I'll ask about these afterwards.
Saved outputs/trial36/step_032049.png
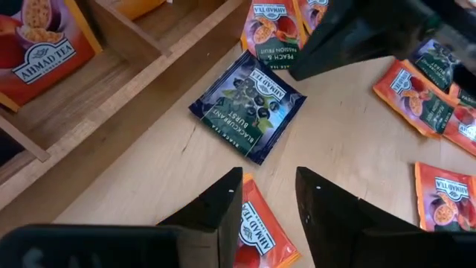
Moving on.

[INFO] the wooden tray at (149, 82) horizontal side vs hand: left
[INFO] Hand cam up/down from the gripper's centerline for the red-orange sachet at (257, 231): down
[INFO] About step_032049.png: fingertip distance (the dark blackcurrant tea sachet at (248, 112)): 80 millimetres
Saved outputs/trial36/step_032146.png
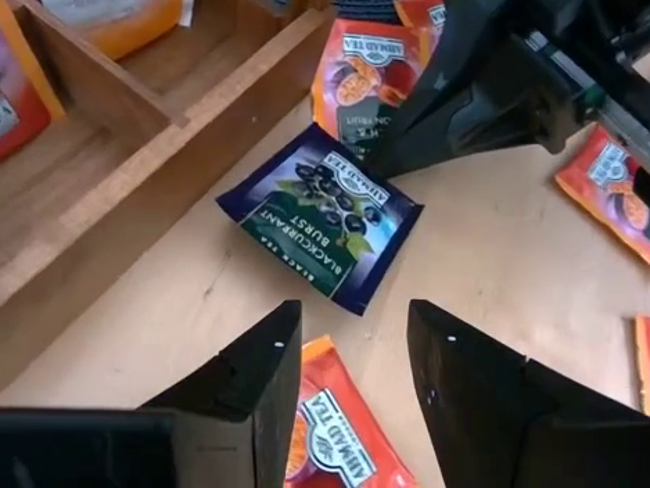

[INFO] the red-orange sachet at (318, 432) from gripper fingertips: 65 millimetres
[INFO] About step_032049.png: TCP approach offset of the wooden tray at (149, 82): 29 millimetres
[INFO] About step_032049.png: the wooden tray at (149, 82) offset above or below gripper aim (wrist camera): up: 39 millimetres
